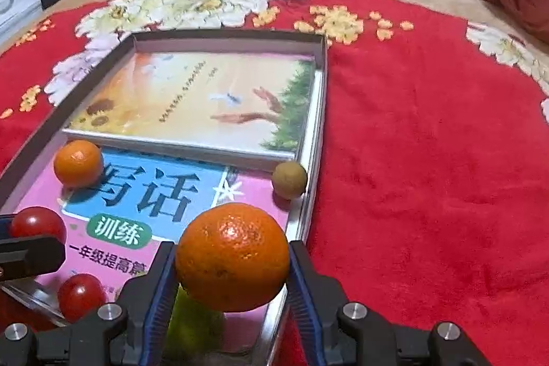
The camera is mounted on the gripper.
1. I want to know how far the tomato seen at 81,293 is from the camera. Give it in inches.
5.8
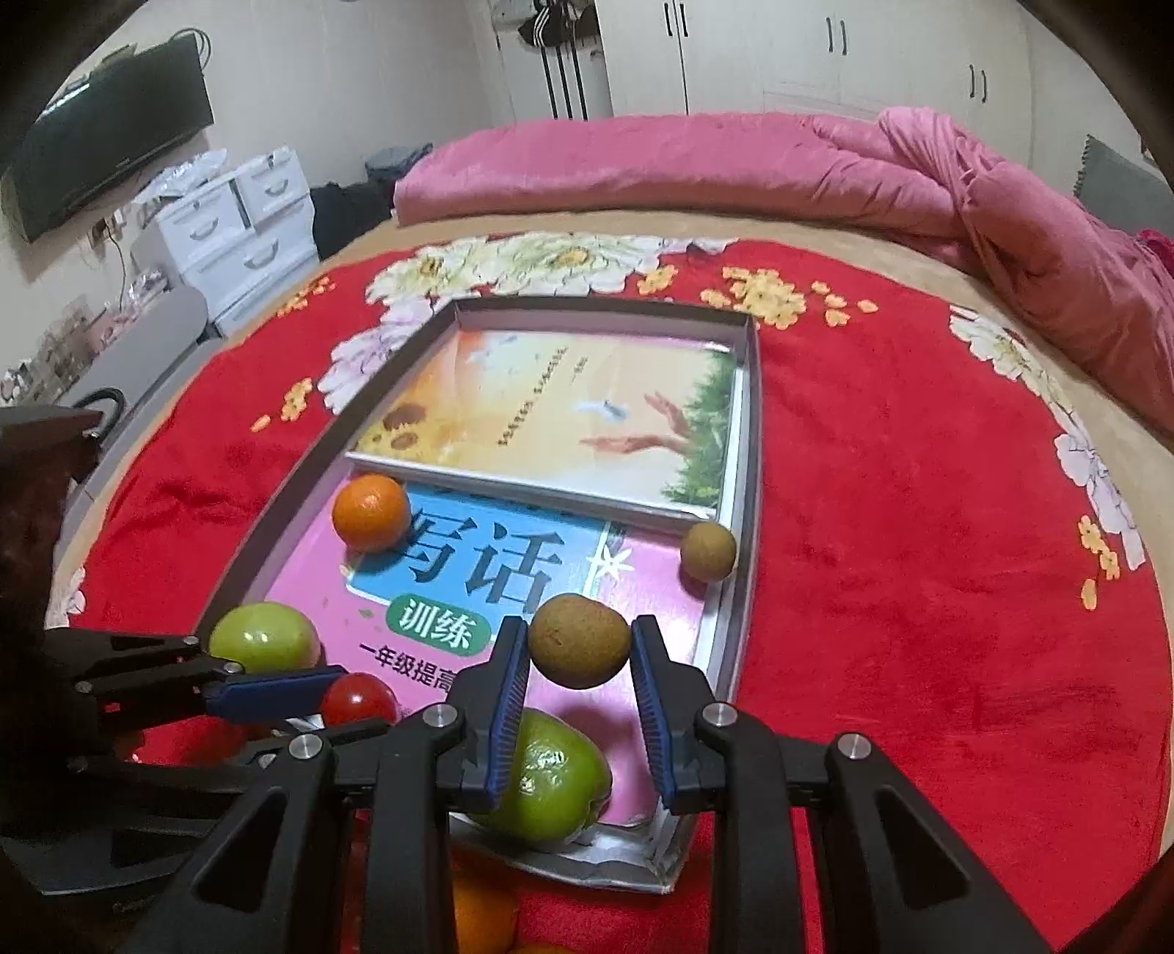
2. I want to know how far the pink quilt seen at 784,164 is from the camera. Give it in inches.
16.9
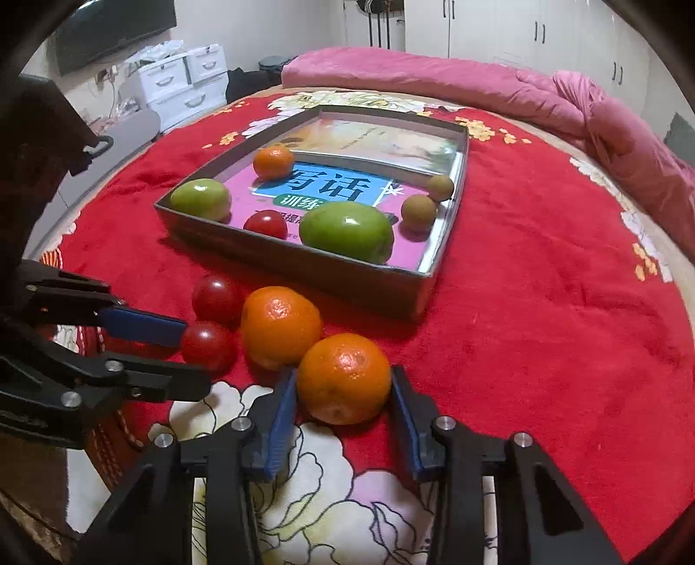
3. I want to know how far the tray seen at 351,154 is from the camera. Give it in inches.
9.2
